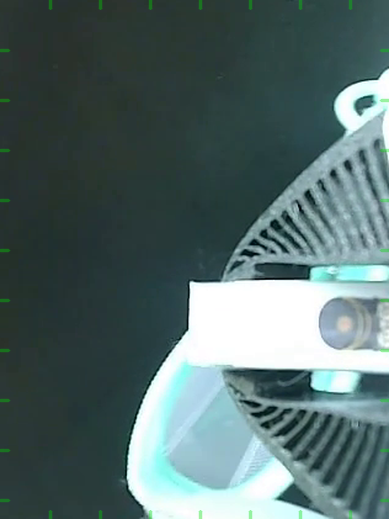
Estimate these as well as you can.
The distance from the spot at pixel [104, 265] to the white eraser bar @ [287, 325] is 35.0 cm.
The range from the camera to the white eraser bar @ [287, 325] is 11.4 cm.
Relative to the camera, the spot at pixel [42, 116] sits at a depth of 46.6 cm.
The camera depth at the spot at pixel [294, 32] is 35.6 cm.
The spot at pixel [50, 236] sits 47.7 cm from the camera.
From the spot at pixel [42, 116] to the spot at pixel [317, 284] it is 40.2 cm.
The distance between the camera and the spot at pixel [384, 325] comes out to 11.0 cm.
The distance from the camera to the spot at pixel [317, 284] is 11.4 cm.
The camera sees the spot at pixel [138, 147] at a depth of 42.2 cm.
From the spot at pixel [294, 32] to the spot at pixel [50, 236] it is 24.8 cm.
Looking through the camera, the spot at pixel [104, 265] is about 45.2 cm away.
